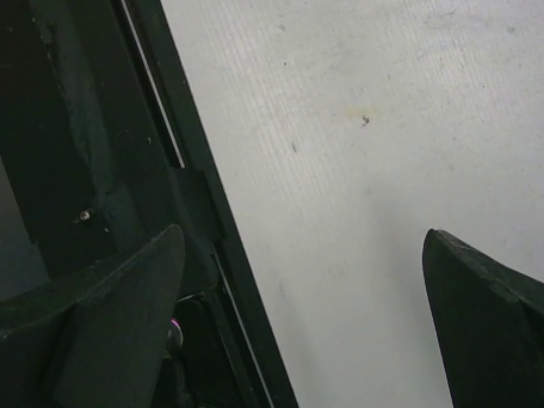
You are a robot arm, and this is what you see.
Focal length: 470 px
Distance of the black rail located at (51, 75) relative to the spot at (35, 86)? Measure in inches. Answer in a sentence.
The spot at (35, 86) and the black rail located at (51, 75) are 0.7 in apart.
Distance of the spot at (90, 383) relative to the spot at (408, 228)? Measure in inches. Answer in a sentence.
The spot at (408, 228) and the spot at (90, 383) are 9.2 in apart.
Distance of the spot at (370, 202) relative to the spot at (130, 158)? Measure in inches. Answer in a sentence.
The spot at (130, 158) and the spot at (370, 202) are 6.9 in apart.
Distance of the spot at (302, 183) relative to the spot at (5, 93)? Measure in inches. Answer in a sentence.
The spot at (5, 93) and the spot at (302, 183) are 9.6 in apart.
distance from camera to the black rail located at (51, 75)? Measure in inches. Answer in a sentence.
The black rail located at (51, 75) lies at roughly 14.2 in from the camera.
